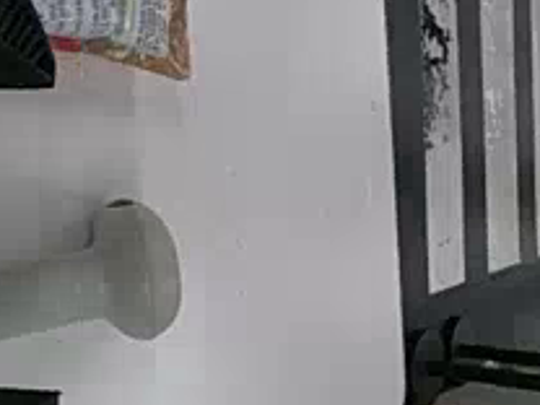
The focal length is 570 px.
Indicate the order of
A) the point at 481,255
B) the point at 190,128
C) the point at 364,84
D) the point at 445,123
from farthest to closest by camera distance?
the point at 481,255 → the point at 445,123 → the point at 364,84 → the point at 190,128

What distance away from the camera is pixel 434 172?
2.472 metres

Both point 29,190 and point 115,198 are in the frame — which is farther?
point 115,198

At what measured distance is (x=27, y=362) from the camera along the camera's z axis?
0.275 metres

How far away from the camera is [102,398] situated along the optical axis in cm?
30.7

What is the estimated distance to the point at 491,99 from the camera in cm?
306.8

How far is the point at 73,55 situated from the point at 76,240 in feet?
0.324

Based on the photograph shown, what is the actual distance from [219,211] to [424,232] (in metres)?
2.110

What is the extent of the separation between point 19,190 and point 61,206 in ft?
0.077

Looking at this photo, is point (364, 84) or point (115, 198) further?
point (364, 84)

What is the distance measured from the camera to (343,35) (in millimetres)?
517

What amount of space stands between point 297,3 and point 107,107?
212mm

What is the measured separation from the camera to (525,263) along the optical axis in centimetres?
343.8

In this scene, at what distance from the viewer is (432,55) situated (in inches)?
98.05

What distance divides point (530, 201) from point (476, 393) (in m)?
1.646

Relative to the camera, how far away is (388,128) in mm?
573

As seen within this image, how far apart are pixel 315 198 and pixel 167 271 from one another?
24.3 cm

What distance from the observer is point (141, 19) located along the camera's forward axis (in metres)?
0.286

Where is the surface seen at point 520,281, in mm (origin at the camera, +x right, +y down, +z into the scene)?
(1503, 479, 3368)

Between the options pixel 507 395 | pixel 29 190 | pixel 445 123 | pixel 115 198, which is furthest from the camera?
pixel 445 123

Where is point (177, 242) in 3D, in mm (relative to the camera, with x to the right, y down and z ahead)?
(-58, 26, 356)

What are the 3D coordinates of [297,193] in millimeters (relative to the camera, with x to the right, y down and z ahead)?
(21, -7, 454)

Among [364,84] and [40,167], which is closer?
[40,167]
